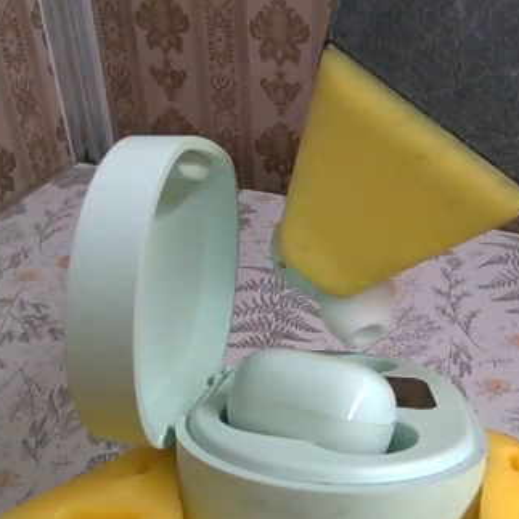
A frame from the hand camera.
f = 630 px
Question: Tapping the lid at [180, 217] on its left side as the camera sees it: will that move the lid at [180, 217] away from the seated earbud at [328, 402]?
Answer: no

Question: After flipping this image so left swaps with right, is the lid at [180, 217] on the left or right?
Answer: right

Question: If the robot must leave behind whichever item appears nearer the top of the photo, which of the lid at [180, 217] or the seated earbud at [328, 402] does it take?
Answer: the seated earbud

